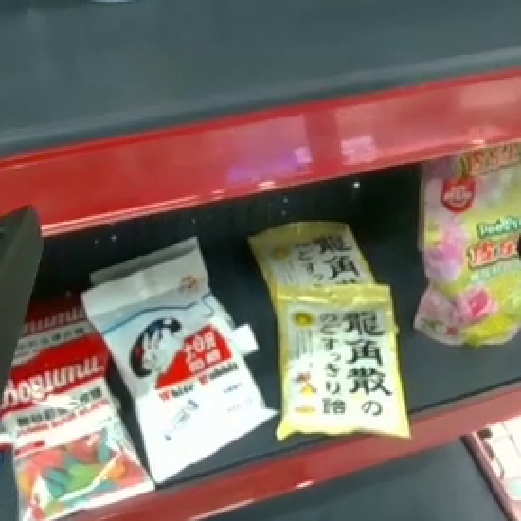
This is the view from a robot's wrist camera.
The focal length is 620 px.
Tell me the width of the snack bags at pixel <334, 353> in the real world.
(A) 6.4cm (B) 12.6cm
=> B
For this image, determine the depth of the snack bags at pixel <334, 353>.
(A) 66.9cm (B) 139.2cm (C) 289.4cm
=> A
